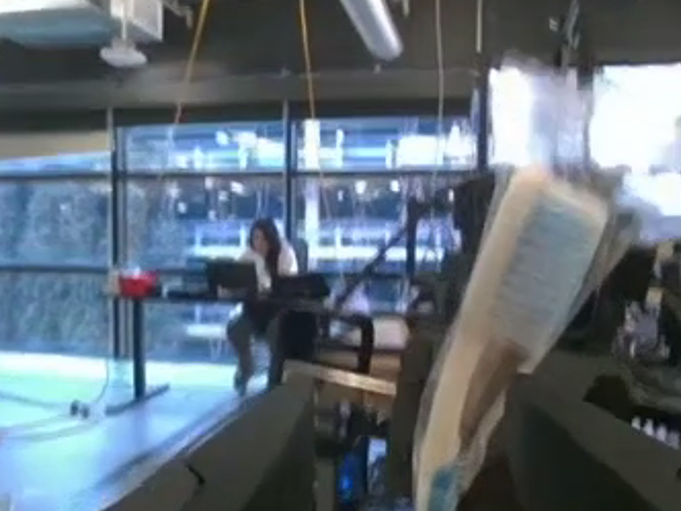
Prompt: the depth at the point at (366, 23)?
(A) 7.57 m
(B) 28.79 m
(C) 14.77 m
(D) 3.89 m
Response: (D)

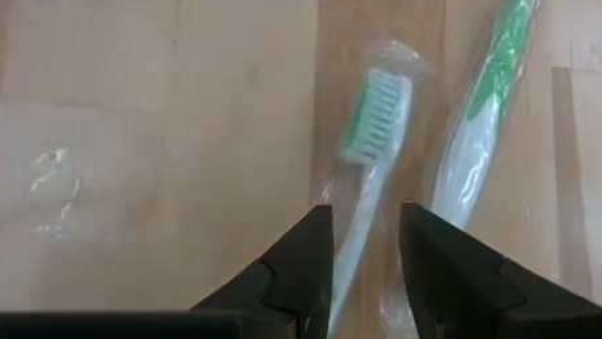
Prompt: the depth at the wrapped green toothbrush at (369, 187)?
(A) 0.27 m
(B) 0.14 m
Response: (B)

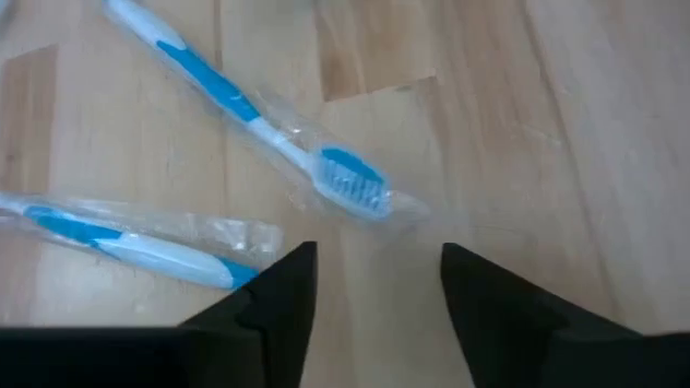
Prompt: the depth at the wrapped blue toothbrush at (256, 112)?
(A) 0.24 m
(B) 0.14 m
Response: (B)

